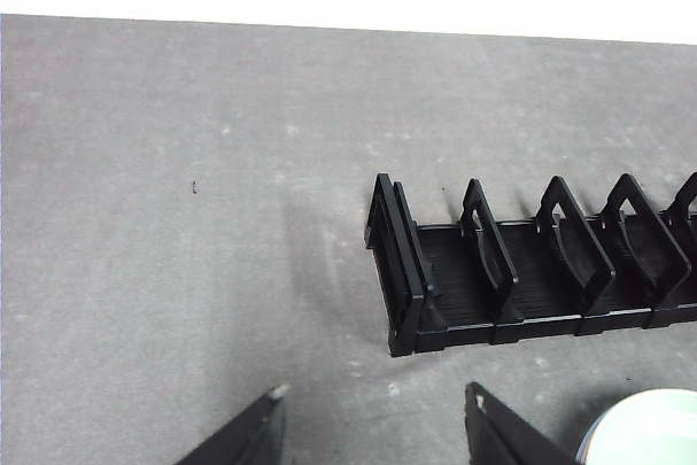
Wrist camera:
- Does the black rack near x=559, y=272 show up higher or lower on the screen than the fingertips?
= higher
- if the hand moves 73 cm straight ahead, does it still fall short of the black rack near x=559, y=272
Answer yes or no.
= no
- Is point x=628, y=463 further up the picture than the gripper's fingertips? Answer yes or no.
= no
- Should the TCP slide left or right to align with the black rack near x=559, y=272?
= right
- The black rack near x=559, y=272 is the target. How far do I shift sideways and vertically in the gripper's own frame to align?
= right 16.1 cm, down 8.7 cm
